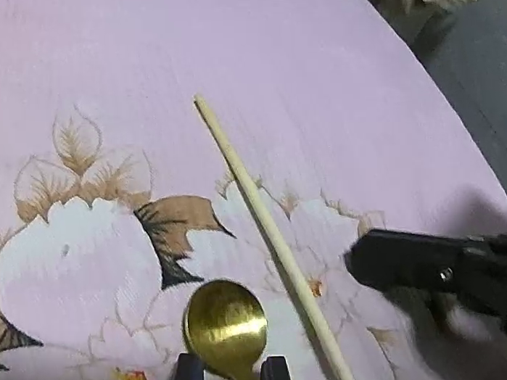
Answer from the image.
Query: What's the length of the vector from the gold spoon @ (225,323) to the chopstick @ (281,252)? (in centimeters) Leave out the unit.
Result: 3.9
Query: quick check: the pink-clothed desk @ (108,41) or the chopstick closer to cam?
Result: chopstick
Query: check: width of the gold spoon < 1 centimetre?
Result: no
Query: The gold spoon — depth? (in centimeters) Leave out the unit.
Result: 13.3
